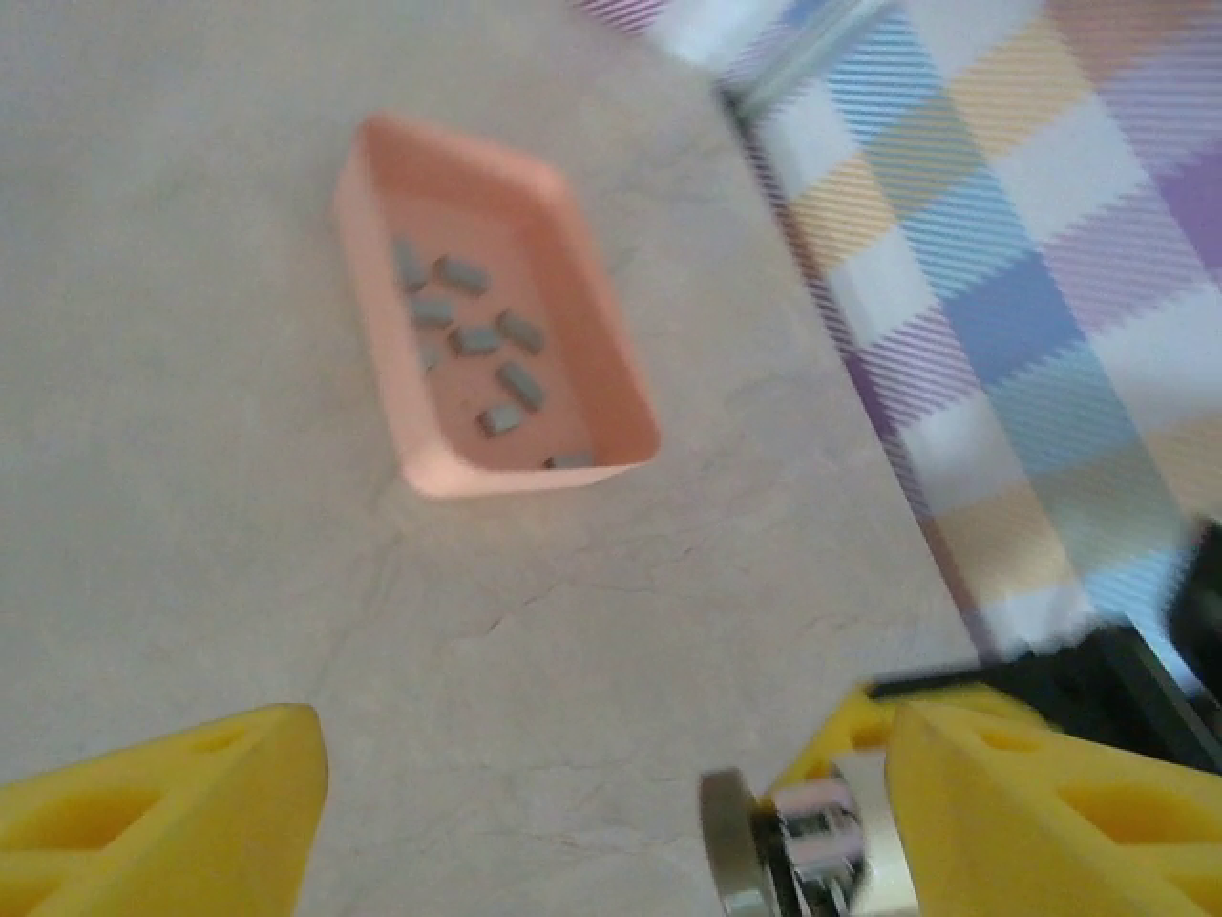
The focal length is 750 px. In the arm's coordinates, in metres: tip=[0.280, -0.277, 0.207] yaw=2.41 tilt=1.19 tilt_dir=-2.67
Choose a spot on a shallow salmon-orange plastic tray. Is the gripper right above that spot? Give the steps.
Shallow salmon-orange plastic tray: at (468, 199)
Going straight down, the gripper lands at: (157, 868)
Offset right in the image ≈ 0.054 m
Offset up in the image ≈ 0.324 m
Image right, in the arm's axes = (cos(yaw), sin(yaw)) = (cos(2.41), sin(2.41)) = (-0.744, 0.668)
Image up, in the arm's axes = (-sin(yaw), cos(yaw)) = (-0.668, -0.744)
Move = offset right * image right + offset up * image up = 0.054 * (-0.744, 0.668) + 0.324 * (-0.668, -0.744) = (-0.257, -0.205) m
New position = tip + move = (0.280, -0.277) + (-0.257, -0.205) = (0.023, -0.482) m
Distance to move = sqrt((-0.257)^2 + (-0.205)^2) = 0.329 m
Lined up (within 0.02 m)? 0.329 >= 0.02, so no
